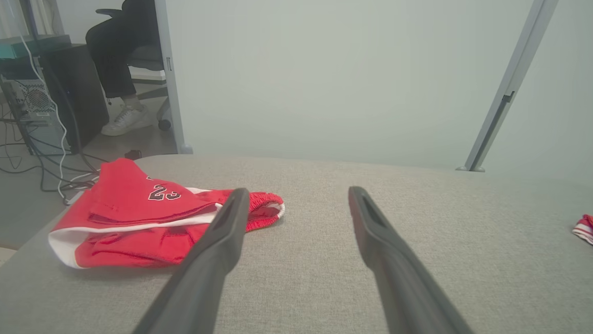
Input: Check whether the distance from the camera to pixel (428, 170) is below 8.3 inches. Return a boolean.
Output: False
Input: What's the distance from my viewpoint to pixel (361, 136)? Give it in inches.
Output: Roughly 32 inches.
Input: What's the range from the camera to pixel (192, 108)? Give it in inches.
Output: Roughly 31 inches.
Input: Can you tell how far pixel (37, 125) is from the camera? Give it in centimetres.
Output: Roughly 115 centimetres.
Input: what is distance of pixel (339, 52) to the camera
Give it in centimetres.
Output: Roughly 70 centimetres.
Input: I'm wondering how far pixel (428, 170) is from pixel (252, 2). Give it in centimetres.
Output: Roughly 60 centimetres.
